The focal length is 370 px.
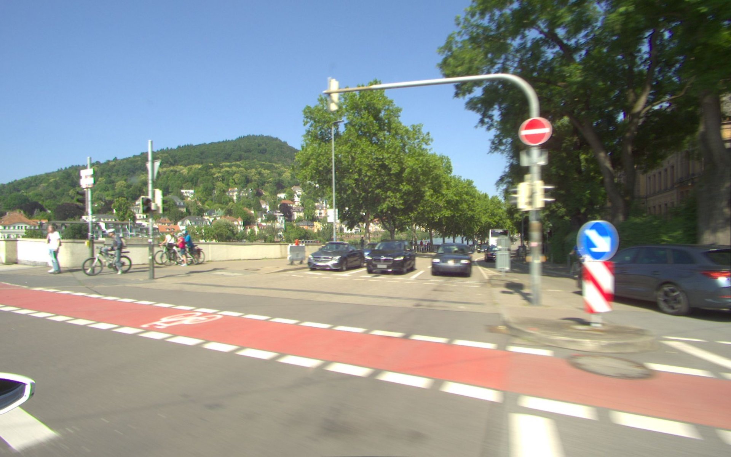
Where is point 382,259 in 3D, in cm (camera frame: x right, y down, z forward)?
(71, 104, 1657)

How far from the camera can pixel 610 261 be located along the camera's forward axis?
5783mm

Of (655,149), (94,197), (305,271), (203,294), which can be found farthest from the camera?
(655,149)

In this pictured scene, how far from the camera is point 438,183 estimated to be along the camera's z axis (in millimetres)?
38557

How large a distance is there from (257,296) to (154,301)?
241 centimetres

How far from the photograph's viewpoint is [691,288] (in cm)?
730

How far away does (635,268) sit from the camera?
8729 millimetres

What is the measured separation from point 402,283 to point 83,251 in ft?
46.3

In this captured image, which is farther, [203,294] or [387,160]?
[387,160]

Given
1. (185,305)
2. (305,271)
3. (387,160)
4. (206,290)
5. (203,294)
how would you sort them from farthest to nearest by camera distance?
1. (387,160)
2. (305,271)
3. (206,290)
4. (203,294)
5. (185,305)

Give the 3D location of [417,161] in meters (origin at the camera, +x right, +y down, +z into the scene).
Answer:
(4.51, -6.19, 32.61)

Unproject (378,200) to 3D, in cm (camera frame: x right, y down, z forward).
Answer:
(128, -344, 3849)

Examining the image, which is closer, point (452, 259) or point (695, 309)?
point (695, 309)

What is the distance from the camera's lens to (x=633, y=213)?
1890 cm

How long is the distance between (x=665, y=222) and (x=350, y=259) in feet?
46.5

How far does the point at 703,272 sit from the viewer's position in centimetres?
718

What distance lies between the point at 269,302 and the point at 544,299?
23.8ft

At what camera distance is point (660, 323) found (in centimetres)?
710

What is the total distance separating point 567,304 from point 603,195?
57.1ft

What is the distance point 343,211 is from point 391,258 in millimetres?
30925

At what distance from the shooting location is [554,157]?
2261 cm

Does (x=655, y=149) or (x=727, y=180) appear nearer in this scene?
(x=727, y=180)

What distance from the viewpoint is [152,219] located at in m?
13.5
